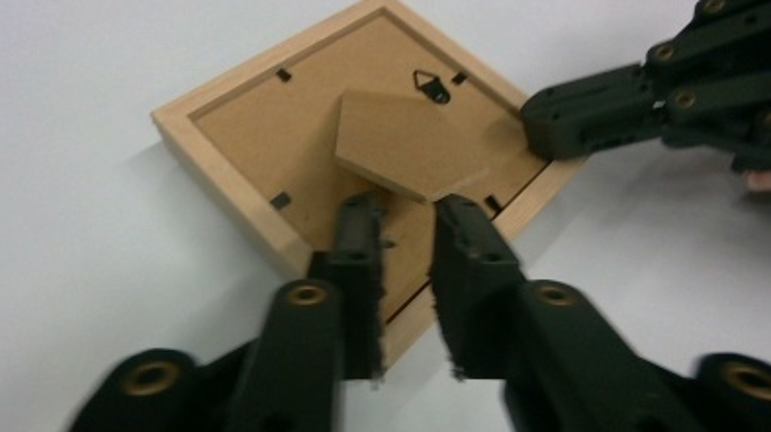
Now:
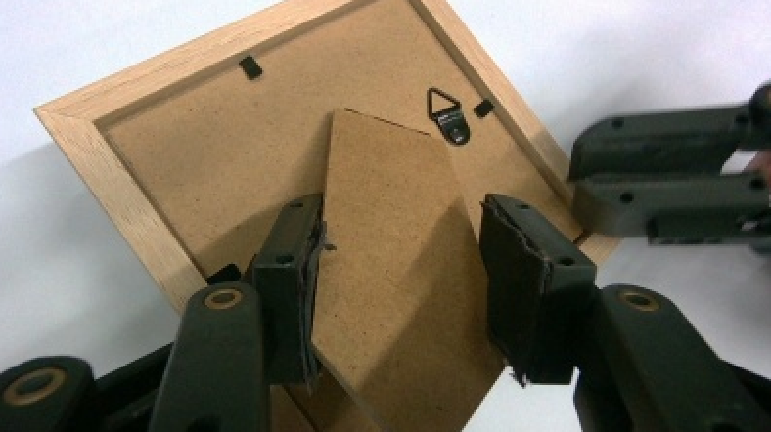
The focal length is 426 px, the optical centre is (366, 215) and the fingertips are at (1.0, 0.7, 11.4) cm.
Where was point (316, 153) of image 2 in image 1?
[333, 121]
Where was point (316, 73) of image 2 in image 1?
[329, 72]
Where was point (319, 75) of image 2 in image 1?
[332, 73]
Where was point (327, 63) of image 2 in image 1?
[336, 65]
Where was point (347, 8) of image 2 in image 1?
[346, 30]
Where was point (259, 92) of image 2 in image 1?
[291, 89]
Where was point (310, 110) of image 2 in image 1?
[327, 95]
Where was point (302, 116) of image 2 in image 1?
[322, 100]
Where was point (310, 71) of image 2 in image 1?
[324, 72]
